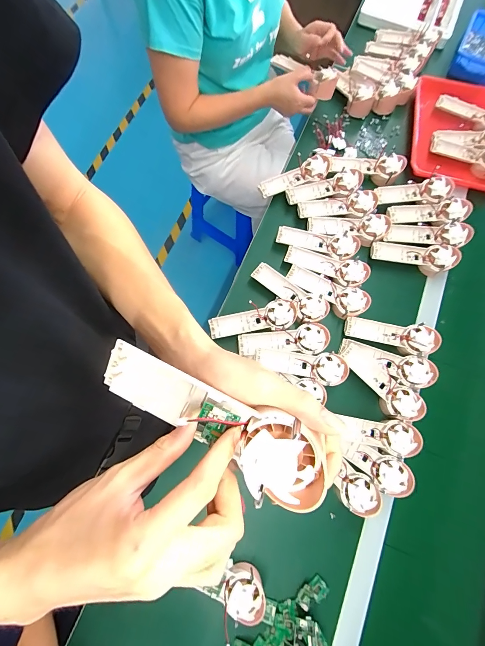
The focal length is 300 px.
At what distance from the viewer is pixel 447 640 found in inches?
33.01

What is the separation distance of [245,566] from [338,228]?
692mm

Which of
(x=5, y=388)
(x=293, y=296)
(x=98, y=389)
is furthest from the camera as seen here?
(x=293, y=296)

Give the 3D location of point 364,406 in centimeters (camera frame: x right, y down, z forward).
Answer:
(24.7, 16.9, 61.0)

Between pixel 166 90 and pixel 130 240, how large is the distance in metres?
0.62

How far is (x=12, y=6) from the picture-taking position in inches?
6.79

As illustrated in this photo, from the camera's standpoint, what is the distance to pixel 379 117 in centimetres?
82.4

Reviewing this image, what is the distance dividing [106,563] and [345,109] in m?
1.04

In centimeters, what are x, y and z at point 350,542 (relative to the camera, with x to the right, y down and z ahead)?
(20.2, 41.1, 56.6)

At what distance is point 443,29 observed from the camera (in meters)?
0.89

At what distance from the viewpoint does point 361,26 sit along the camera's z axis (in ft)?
3.03

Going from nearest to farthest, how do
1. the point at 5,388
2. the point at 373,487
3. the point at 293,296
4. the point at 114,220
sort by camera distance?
1. the point at 5,388
2. the point at 114,220
3. the point at 373,487
4. the point at 293,296

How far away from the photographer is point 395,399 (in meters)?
0.57

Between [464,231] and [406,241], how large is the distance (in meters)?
0.11

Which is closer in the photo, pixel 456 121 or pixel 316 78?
pixel 316 78

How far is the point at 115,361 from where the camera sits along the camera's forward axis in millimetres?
230

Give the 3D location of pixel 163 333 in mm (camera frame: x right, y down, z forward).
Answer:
(-69, 9, 261)

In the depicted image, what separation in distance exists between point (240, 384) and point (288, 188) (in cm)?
64.0

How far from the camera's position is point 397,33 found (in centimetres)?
87.4

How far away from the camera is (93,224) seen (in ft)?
0.99

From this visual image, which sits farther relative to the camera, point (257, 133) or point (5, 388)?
point (257, 133)

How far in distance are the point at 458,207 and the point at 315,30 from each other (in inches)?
20.76

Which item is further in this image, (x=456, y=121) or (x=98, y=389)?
(x=456, y=121)
